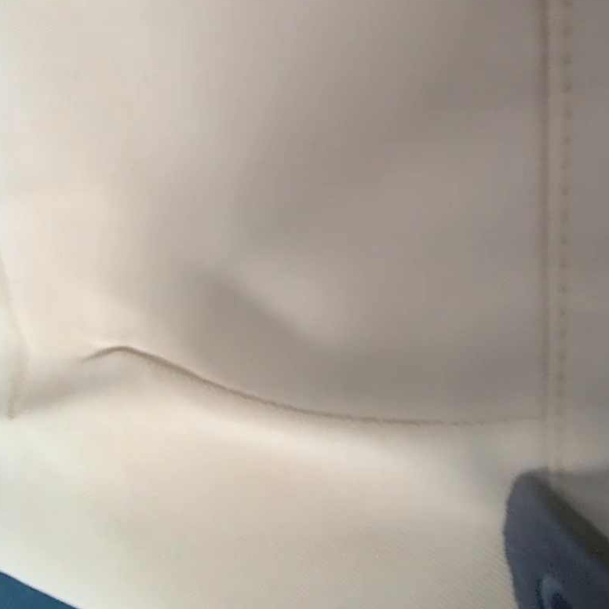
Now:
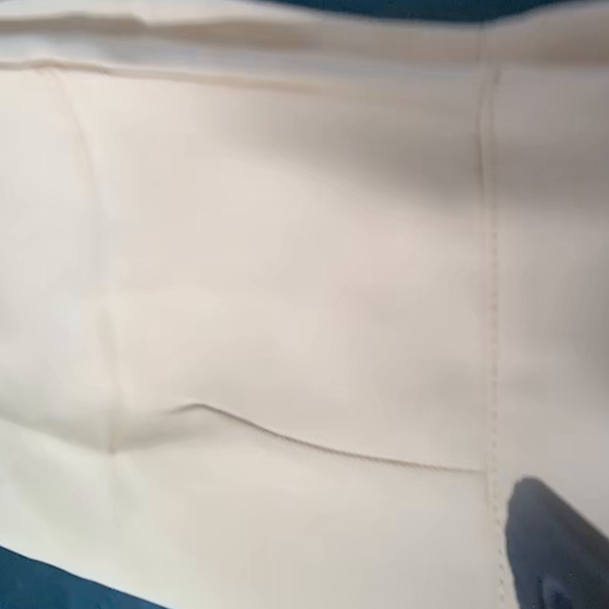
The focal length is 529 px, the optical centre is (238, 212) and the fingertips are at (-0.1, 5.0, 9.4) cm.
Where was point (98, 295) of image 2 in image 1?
out of view
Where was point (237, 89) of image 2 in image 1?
out of view
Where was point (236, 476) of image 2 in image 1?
[170, 444]
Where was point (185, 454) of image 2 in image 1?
[103, 415]
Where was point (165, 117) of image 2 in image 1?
out of view
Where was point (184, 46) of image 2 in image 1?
out of view
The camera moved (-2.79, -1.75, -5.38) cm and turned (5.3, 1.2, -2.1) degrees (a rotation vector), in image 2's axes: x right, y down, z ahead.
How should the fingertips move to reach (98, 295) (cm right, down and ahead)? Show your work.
In image 1: out of view, so can't triangulate
Depth ≈ 20.4 cm
Right of the camera ≈ -5.4 cm
Down from the camera ≈ 3.0 cm
From the fingertips = (right, down, depth) − fingertips = (-5.4, 3.0, 20.4) − (-0.1, 5.0, 9.4) = (-5.3, -2.0, 11.0) cm
Would closing now pinch that exact spot? no
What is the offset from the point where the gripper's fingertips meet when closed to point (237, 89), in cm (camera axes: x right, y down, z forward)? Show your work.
In image 1: out of view, so can't triangulate
Depth ≈ 17.4 cm
Right of the camera ≈ 0.0 cm
Down from the camera ≈ -3.8 cm
From the fingertips = (right, down, depth) − fingertips = (0.0, -3.8, 17.4) − (-0.1, 5.0, 9.4) = (0.1, -8.8, 8.0) cm
Would closing now pinch that exact spot? no
